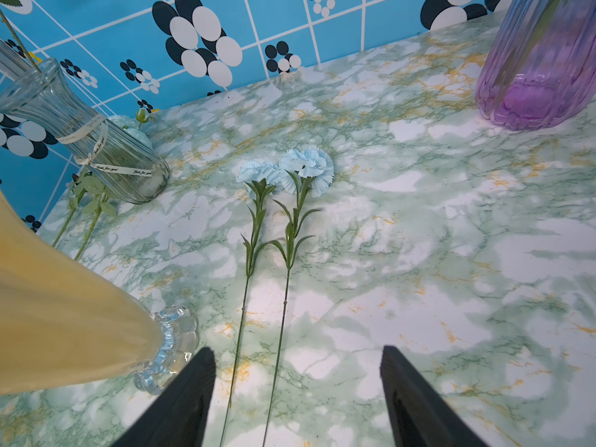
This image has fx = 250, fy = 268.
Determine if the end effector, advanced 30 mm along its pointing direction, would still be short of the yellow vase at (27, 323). Yes
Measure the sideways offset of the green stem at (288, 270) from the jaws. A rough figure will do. Left: 4 mm
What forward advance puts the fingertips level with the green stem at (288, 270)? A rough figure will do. 172 mm
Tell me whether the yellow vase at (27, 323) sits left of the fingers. Yes
